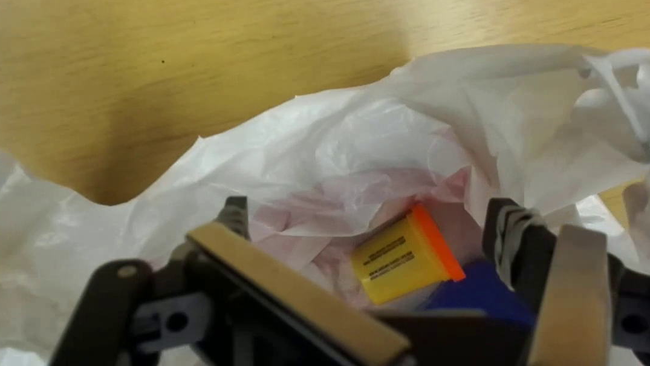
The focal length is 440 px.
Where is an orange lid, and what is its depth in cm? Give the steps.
Location: (437, 242)
Edges: (414, 204), (461, 279)
Span in the image = sqrt((461 - 414)^2 + (279 - 204)^2) = 89 px
Real span ≈ 4.7 cm
Depth = focal length * real span / span in the image = 440 * 4.7 / 89 = 23.2 cm
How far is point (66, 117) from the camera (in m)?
0.257
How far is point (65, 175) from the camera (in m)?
0.268
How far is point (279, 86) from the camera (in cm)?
26.2
